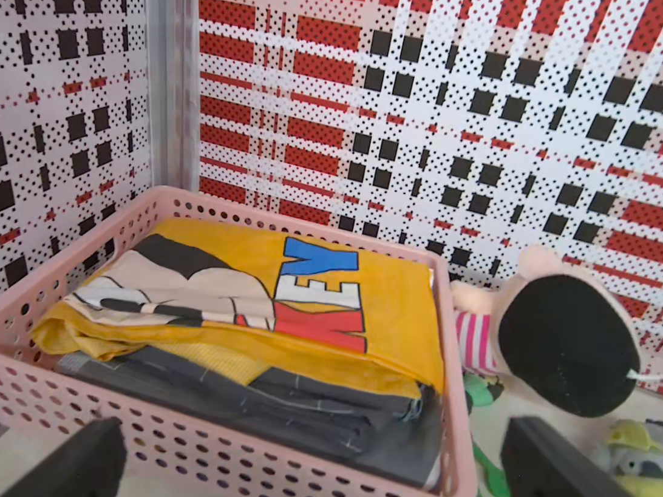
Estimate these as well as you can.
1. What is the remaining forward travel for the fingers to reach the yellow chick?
132 millimeters or so.
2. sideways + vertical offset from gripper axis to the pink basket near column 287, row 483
Go 14 millimeters to the left and 170 millimeters down.
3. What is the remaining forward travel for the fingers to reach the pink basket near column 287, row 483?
92 millimeters or so.
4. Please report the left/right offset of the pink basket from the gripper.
Around 14 millimeters to the left.
